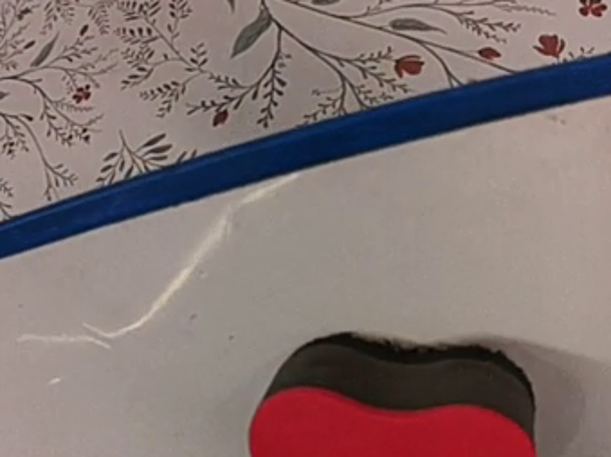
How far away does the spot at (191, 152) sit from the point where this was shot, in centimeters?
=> 31.6
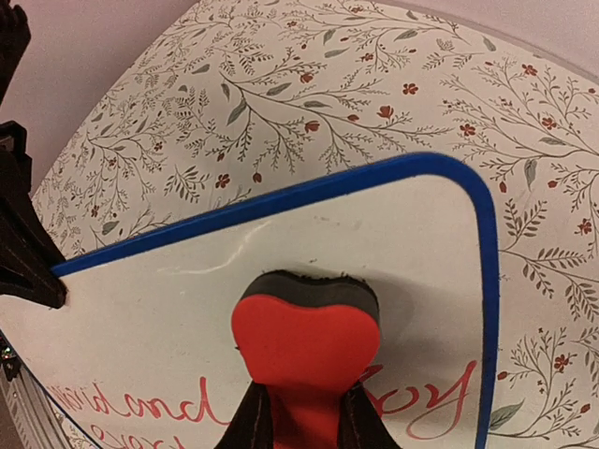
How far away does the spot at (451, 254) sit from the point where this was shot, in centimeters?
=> 8.2
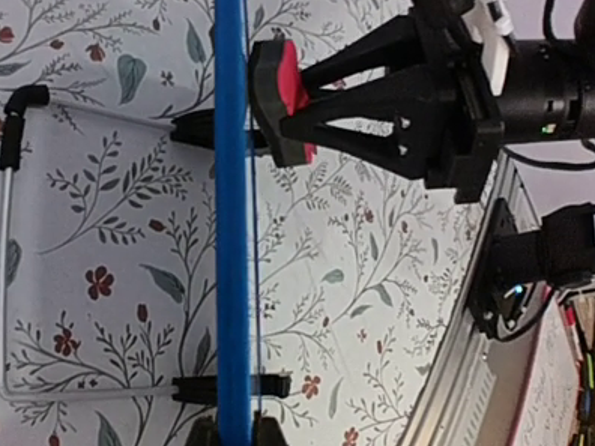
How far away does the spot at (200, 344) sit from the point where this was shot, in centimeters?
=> 28.3
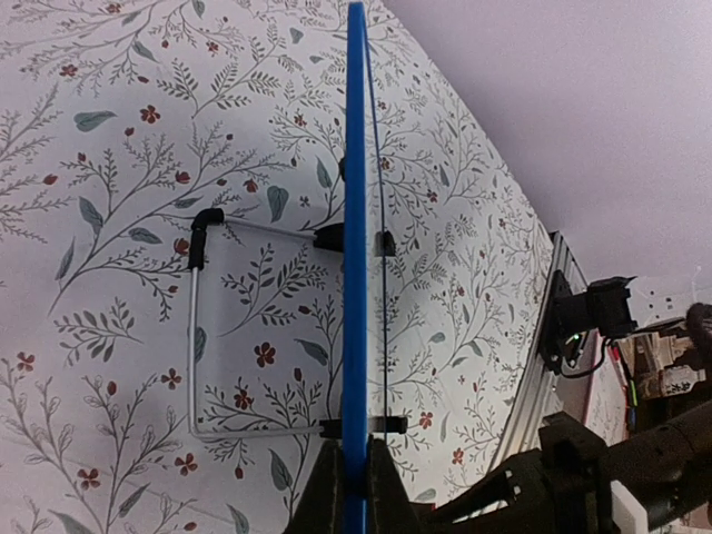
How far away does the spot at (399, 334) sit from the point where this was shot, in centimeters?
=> 33.7
